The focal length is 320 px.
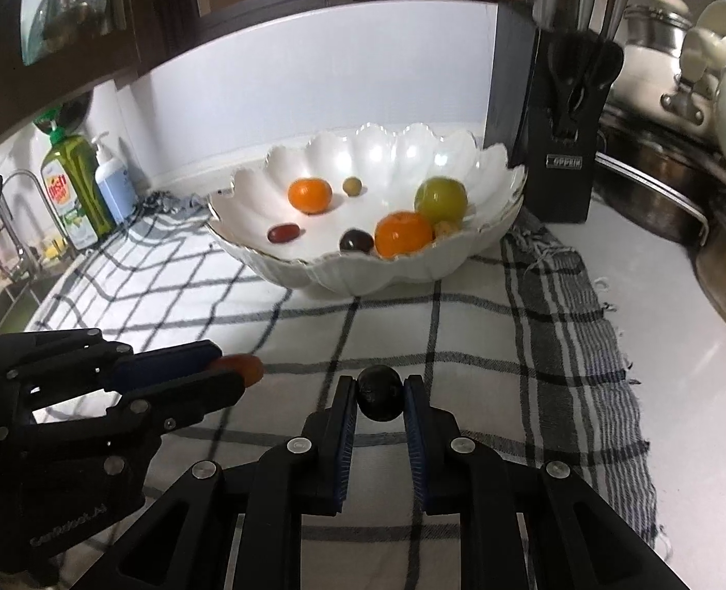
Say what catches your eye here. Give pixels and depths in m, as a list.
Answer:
- bowl [375, 156]: 0.367 m
- red fruit [243, 366]: 0.132 m
- dark round fruit [379, 392]: 0.115 m
- black knife block [564, 150]: 0.237 m

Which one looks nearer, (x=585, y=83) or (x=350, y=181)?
(x=585, y=83)

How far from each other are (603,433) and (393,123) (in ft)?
1.433

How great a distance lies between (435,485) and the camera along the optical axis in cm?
6.7

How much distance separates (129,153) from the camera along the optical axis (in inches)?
16.58

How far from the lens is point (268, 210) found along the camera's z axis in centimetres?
32.6

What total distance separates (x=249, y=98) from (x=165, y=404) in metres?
0.443

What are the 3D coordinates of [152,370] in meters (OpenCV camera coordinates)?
(-0.088, 0.031, 0.109)

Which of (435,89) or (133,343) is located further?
(435,89)

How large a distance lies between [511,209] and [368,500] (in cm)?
19.0

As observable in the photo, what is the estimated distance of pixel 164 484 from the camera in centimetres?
14.3

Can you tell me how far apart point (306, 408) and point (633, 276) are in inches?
11.68

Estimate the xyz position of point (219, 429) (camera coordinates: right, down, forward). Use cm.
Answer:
(-9.1, 8.3, 17.3)

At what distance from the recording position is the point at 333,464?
0.245ft

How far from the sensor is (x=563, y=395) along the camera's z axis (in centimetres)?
15.5

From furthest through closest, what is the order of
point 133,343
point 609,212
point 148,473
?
1. point 609,212
2. point 133,343
3. point 148,473

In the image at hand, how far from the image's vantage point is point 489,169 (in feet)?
0.905

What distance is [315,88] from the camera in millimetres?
373
